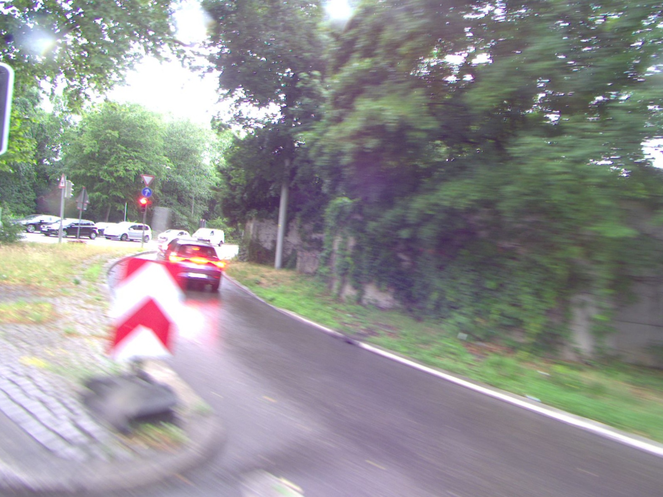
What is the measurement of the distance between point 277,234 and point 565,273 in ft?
60.3

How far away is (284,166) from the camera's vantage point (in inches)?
792

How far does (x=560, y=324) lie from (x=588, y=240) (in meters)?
1.64

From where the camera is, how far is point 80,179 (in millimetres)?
55963

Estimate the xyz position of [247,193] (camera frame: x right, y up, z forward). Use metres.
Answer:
(-4.70, 2.98, 23.40)

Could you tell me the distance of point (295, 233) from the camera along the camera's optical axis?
23077mm

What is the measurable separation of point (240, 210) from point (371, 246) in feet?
48.5

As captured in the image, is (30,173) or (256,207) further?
(30,173)

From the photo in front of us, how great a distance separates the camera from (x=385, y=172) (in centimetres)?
915

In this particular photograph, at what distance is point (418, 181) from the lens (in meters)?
10.2

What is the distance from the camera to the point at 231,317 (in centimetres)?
918

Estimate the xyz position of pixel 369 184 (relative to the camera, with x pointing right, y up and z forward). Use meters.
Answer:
(0.91, 1.48, 9.79)

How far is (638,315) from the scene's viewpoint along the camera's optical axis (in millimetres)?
8244

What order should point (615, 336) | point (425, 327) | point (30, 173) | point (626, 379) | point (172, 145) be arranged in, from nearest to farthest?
point (626, 379), point (615, 336), point (425, 327), point (30, 173), point (172, 145)

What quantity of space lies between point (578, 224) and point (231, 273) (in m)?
14.3

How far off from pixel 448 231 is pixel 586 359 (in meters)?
3.53

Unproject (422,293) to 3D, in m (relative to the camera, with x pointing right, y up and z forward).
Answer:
(2.27, -1.07, 10.01)

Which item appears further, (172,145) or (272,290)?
(172,145)

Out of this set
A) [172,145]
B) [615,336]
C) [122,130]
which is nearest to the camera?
[615,336]

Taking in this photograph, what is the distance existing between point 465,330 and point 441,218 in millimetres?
2707

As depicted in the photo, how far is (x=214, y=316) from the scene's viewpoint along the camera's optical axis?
9050 millimetres

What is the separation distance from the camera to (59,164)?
56.1 metres
